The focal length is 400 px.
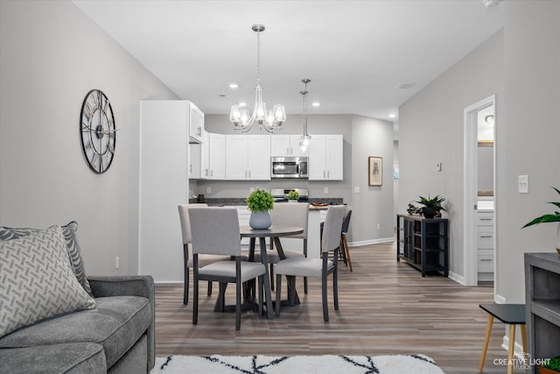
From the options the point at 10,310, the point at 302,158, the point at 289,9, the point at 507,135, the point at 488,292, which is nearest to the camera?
the point at 10,310

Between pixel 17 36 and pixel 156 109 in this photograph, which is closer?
pixel 17 36

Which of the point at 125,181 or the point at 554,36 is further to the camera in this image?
the point at 125,181

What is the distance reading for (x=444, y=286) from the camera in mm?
4762

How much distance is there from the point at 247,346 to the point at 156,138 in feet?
9.98

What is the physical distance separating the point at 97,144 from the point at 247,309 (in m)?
2.11

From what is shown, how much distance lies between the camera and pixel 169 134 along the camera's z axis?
5020 millimetres

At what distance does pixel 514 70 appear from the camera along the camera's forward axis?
2.78 metres

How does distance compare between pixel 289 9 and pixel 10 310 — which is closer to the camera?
pixel 10 310

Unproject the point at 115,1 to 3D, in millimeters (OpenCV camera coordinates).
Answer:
(-1389, -1570, 3426)

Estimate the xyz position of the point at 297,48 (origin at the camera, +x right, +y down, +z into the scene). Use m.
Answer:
(0.19, -1.55, 4.55)

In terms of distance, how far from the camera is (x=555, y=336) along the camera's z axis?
212 cm

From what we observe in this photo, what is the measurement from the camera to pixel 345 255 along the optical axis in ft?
19.4

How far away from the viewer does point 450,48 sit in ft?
15.0

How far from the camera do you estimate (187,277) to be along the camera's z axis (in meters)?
3.93

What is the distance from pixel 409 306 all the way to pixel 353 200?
4532 mm

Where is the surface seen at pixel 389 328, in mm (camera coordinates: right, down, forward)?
(880, 1136, 3244)

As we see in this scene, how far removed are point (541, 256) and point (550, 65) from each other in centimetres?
116

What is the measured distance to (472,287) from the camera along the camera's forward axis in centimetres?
473

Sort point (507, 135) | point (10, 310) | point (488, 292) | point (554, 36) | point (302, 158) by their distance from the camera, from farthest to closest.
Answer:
point (302, 158), point (488, 292), point (507, 135), point (554, 36), point (10, 310)

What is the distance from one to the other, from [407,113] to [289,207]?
3756 mm

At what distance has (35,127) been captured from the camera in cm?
293

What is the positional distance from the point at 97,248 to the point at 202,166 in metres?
3.29
